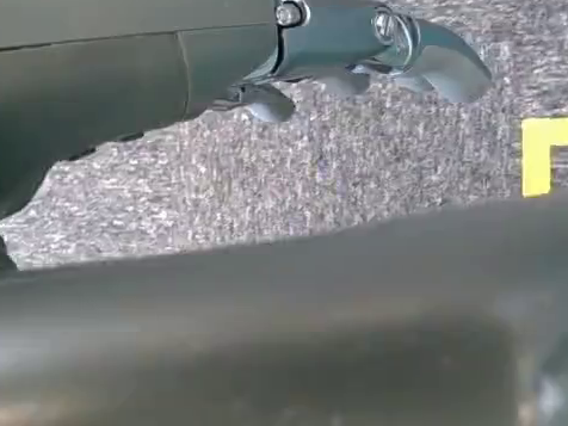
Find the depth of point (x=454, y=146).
72.5 cm.
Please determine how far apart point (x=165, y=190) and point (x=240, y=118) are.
19.4 cm.
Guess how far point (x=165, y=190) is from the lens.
94.1 cm.
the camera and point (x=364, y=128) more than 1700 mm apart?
No.
